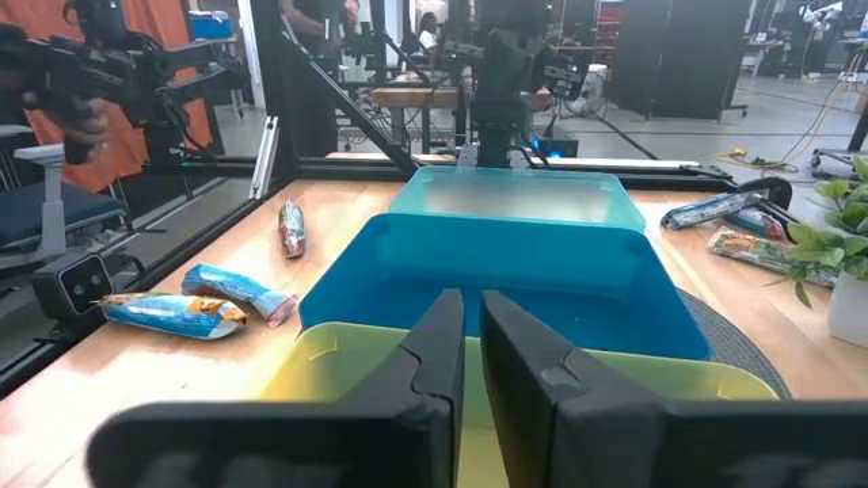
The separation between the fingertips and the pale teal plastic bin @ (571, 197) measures 41 cm.
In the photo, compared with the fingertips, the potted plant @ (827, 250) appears higher.
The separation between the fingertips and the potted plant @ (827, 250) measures 36 cm.
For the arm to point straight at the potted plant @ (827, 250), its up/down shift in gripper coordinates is 6 cm down.
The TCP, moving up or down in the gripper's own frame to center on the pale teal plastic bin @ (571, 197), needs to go 7 cm down.
